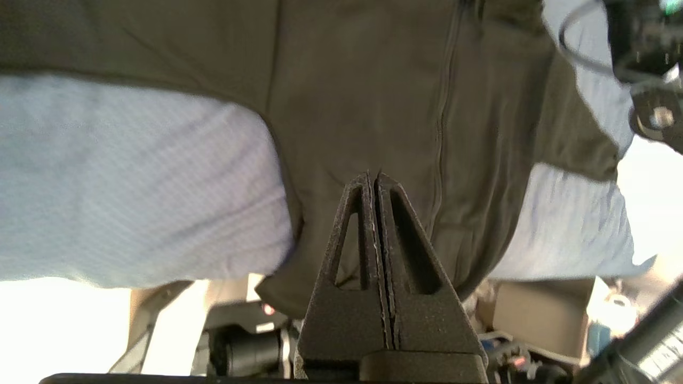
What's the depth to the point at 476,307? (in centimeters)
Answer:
Somewhere near 143.0 centimeters.
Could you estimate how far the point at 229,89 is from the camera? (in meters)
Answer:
0.319 meters or so.
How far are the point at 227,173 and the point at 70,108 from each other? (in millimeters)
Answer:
Approximately 129 millimeters.
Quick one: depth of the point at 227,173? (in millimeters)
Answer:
Approximately 341 millimeters.
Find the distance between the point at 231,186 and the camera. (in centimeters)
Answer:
Close to 34.7 centimeters.
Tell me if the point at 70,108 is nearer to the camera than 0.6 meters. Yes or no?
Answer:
yes
